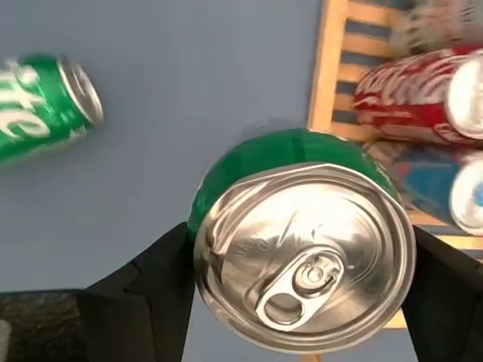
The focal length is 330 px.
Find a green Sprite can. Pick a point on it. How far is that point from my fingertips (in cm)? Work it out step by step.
Where the fingertips would meet: pixel (291, 238), depth ≈ 10.9 cm
Green Sprite can: pixel (299, 241), depth ≈ 7.7 cm
Forward = object depth - fingertip depth = 7.7 - 10.9 = -3.2 cm
Right of the fingertips ≈ -0.1 cm
Down from the fingertips ≈ -0.5 cm
Straight-line distance = √(forward² + right² + down²) = √((-3.2)² + (-0.1)² + (-0.5)²) = 3.2 cm
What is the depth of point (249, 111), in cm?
29.5
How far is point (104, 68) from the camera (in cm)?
26.4
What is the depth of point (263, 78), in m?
0.29
